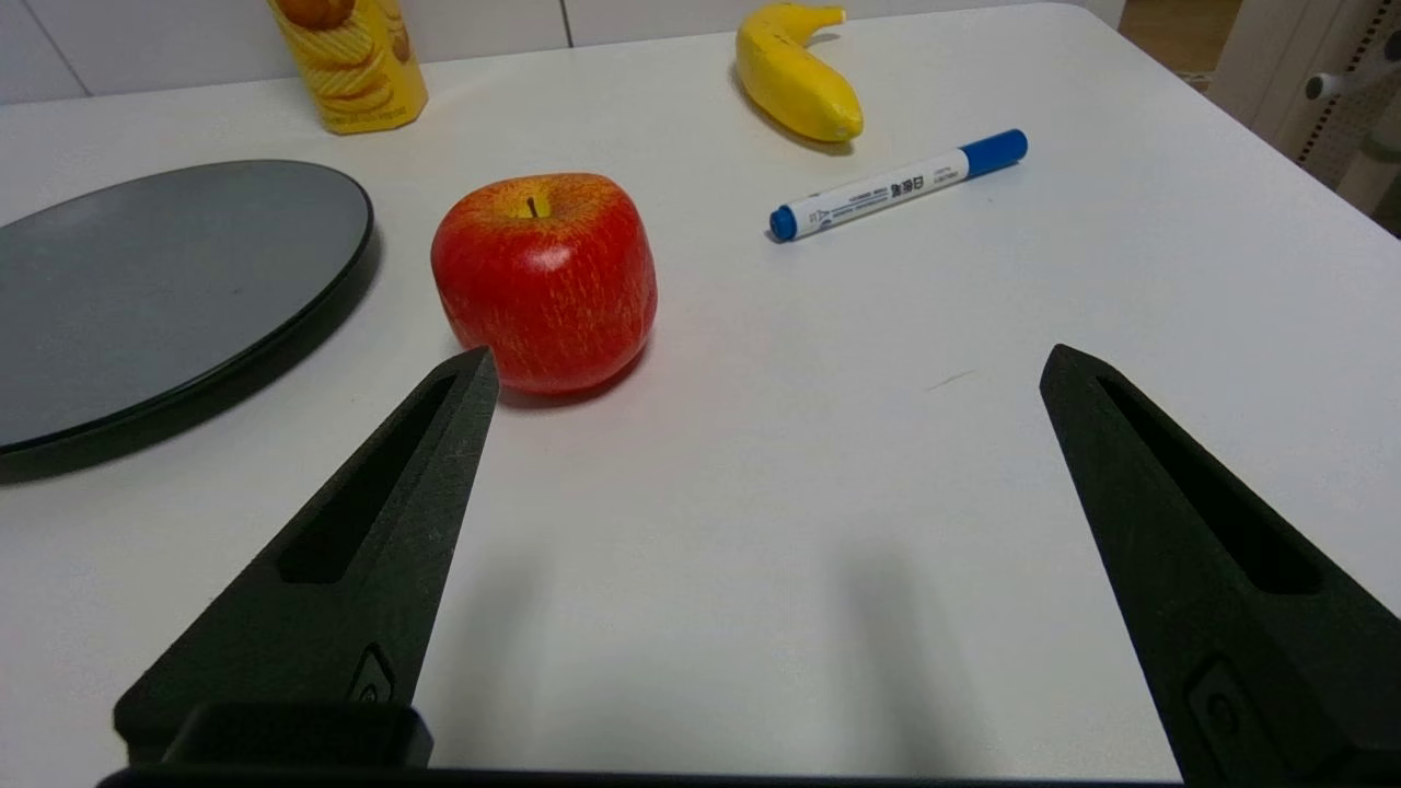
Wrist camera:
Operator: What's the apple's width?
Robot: It's about 7.2 cm across.
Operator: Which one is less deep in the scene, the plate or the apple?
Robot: Looks like the apple.
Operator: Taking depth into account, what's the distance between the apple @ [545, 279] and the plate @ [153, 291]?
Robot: Best guess: 22.0 cm.
